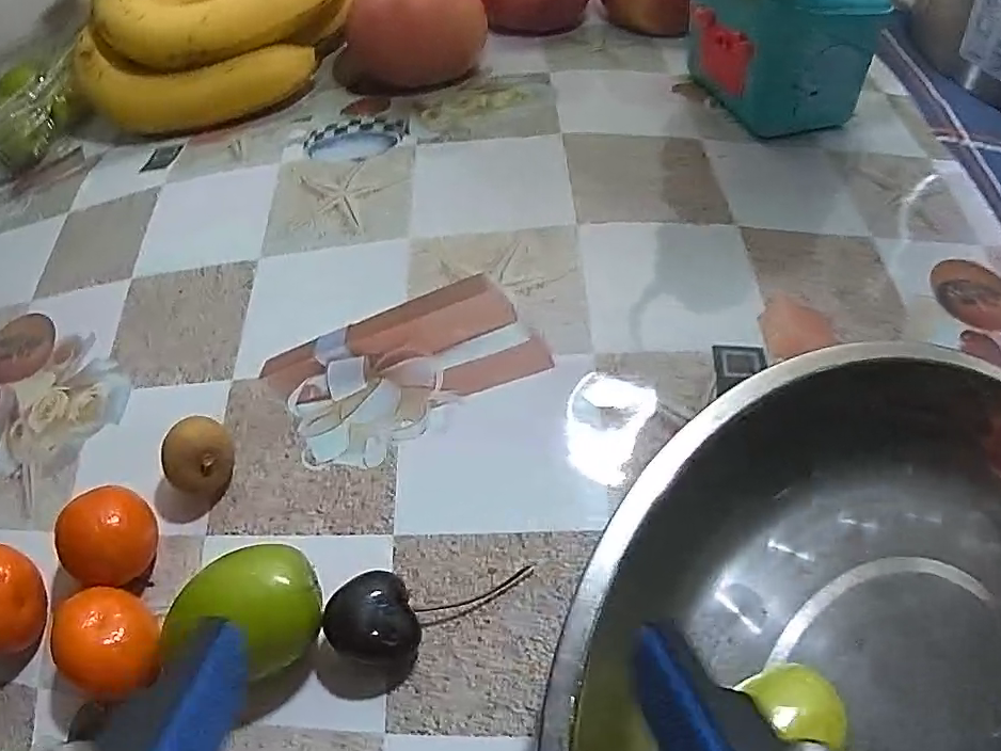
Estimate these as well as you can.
### In image coordinates where x increases rightward, what sign, positive or negative, does the horizontal displacement from the kiwi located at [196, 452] to the dark fruit located at [368, 617] have?
positive

### After mirroring the image top-to-bottom, which would appear higher, the kiwi or the green fruit located at [261, 588]?
the green fruit

### If the column index for the dark fruit located at [368, 617] were accidentally copied from the kiwi, would it be too large or too small, with columns numbered left to right?
too small

### To drag a selection box from the center of the kiwi to the center of the dark fruit located at [368, 617] in top-origin pixel coordinates, would the y displacement be negative or positive?
positive

